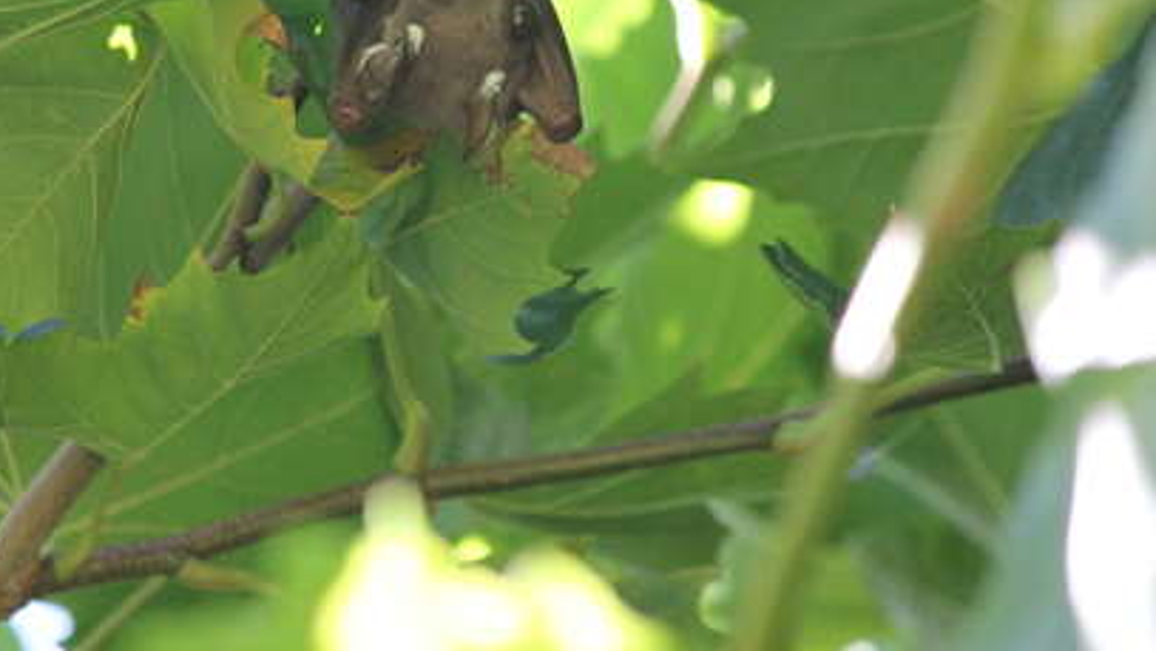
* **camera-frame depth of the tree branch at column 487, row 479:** 159 centimetres
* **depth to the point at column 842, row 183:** 172 centimetres
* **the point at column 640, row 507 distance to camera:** 182 centimetres
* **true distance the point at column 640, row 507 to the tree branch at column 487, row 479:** 24 centimetres
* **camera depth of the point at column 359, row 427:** 170 centimetres
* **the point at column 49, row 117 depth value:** 150 centimetres
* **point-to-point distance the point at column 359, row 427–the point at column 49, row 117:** 27 centimetres
